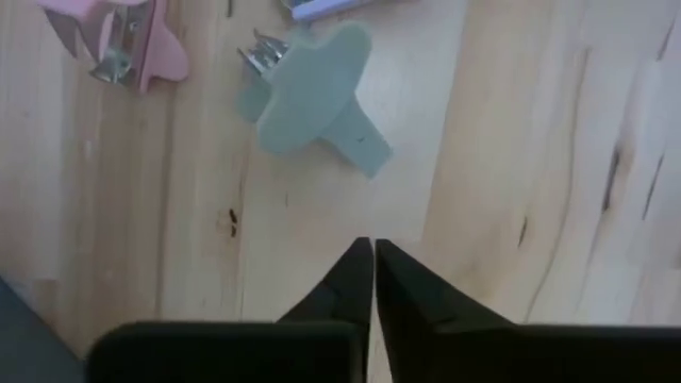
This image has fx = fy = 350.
> Please report the distance between the lens and pixel (x=220, y=268).
13.0cm
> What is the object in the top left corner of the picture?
It is a pink plastic gadget with metal jaws that looks like a staple remover.
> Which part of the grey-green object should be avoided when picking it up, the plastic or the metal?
Metal
> Which is closer: pixel (x=536, y=249), pixel (x=199, y=88)?
pixel (x=199, y=88)
> distance pixel (x=310, y=111) and the grey-green staple remover near (x=310, y=89)
0.7cm
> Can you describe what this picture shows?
A pale wooden surface is seen from above, with a pink and a grey-green staple remover and part of a lavender object near the top, and black gripper parts along the bottom.
